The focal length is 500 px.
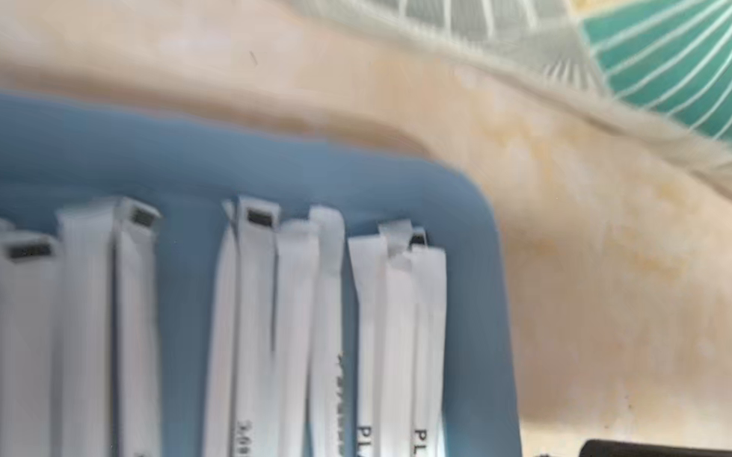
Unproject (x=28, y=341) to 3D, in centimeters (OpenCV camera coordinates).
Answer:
(-9.0, 3.1, 16.1)

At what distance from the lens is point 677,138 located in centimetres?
19.7

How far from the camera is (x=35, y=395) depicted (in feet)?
0.52

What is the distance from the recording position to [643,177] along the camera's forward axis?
0.983 feet

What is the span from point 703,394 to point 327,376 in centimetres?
25.1

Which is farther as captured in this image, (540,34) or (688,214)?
(688,214)

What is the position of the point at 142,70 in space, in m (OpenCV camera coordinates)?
(-0.071, -0.047, 0.196)

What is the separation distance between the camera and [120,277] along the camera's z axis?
174 millimetres

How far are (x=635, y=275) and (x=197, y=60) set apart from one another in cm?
24.3

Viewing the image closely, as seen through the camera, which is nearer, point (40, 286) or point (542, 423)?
point (40, 286)

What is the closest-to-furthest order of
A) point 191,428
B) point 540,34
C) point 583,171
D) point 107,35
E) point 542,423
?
point 540,34
point 191,428
point 107,35
point 542,423
point 583,171

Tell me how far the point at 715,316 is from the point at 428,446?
0.798ft

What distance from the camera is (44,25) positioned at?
18.9 centimetres

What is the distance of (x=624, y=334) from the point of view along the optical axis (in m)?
0.26

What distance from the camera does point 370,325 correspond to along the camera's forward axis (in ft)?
0.64

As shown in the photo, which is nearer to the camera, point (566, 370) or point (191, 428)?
point (191, 428)

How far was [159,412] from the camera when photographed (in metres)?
0.17

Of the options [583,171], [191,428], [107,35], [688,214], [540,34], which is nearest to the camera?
[540,34]

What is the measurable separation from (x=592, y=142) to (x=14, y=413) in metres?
0.28

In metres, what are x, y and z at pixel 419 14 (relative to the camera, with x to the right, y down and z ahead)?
(0.017, -0.055, 0.149)

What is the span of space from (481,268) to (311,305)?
6.8 cm

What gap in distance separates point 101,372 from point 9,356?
0.82 inches

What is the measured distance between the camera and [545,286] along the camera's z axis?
0.24m
